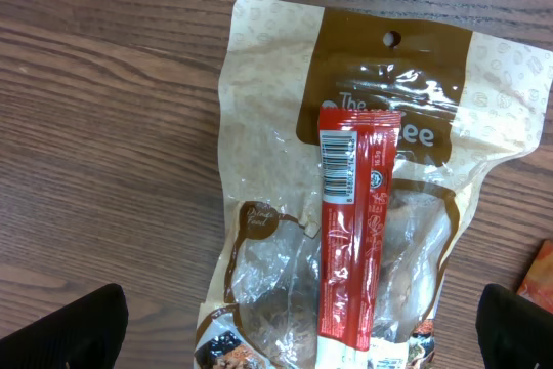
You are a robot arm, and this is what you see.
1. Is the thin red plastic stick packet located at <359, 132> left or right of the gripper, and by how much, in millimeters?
Right 27 mm
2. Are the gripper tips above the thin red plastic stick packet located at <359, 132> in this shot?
No
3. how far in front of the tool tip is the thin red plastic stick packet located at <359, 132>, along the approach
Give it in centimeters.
6 cm
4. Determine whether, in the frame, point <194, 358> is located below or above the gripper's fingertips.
Below
